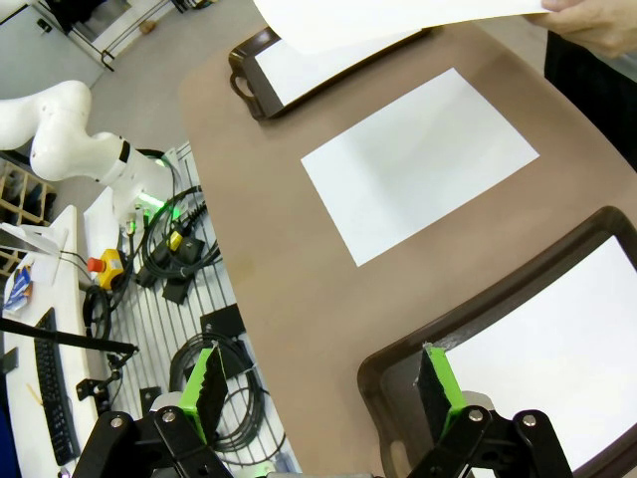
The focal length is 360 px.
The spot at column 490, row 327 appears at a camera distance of 37 cm.
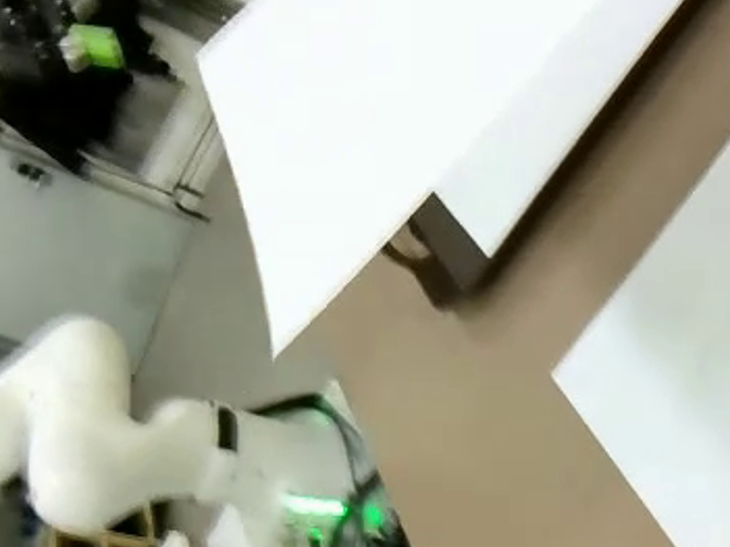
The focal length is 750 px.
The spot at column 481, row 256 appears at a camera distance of 61 cm.
